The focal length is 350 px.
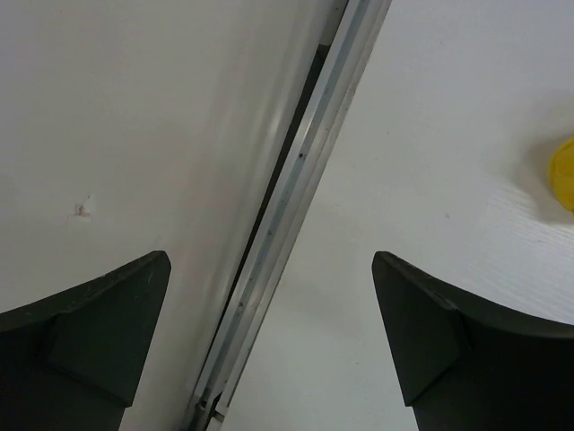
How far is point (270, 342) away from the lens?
0.31 m

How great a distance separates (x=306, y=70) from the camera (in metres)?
0.33

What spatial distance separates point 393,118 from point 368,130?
0.81 inches

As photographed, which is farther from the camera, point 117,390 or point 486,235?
point 486,235

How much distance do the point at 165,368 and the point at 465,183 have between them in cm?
30.4

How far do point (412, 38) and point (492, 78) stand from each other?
0.07 metres

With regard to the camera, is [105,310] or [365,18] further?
[365,18]

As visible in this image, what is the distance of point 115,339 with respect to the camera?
106 mm

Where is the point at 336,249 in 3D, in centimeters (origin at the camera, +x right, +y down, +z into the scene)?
(4.6, 2.4, 28.8)

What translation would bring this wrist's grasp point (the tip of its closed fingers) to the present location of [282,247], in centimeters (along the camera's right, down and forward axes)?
(0.6, 0.8, 17.5)

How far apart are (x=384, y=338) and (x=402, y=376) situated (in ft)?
0.57

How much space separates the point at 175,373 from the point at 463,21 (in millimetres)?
392

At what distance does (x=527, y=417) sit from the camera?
60 millimetres

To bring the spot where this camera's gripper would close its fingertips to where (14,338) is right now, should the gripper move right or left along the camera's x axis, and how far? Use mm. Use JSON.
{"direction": "left", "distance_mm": 47}

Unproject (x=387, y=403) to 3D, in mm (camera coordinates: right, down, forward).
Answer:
(86, 146, 277)

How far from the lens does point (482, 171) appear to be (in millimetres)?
250

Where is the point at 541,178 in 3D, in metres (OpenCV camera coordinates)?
(0.180, -0.029, 0.238)

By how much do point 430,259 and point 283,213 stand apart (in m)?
0.14

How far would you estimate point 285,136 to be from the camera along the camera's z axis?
0.34m

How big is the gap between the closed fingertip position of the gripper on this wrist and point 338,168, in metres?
0.16

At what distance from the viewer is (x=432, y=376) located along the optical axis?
91mm

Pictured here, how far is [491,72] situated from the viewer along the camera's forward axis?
0.25m

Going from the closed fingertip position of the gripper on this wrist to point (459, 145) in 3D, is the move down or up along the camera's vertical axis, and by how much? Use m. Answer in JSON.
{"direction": "up", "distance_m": 0.072}

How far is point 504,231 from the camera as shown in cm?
24.7

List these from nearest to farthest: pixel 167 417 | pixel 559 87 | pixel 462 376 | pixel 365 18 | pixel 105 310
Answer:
pixel 462 376 → pixel 105 310 → pixel 559 87 → pixel 365 18 → pixel 167 417

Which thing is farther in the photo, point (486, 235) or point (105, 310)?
point (486, 235)

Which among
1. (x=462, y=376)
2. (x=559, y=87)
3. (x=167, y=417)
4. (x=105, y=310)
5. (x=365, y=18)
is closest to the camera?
(x=462, y=376)
